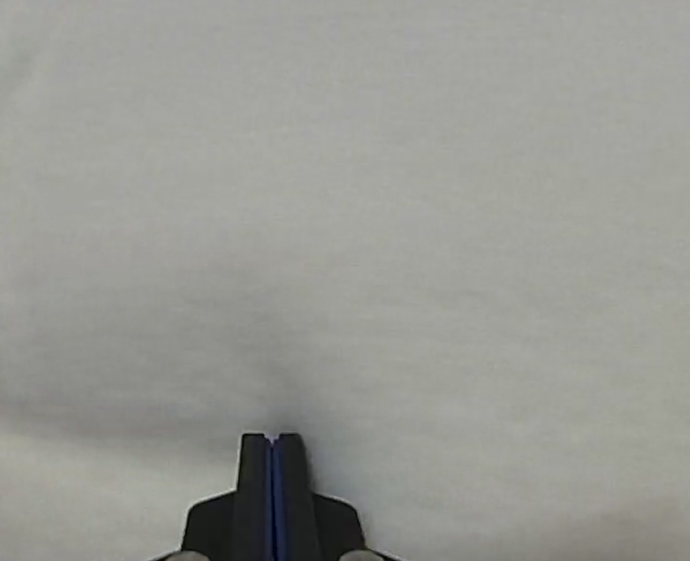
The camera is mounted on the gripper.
larger camera distance pixel <486, 426> or pixel <125, 276>	Pixel <125, 276>
larger camera distance pixel <233, 19> or pixel <252, 359>	Pixel <233, 19>
larger camera distance pixel <352, 55> or pixel <350, 257>	Pixel <352, 55>
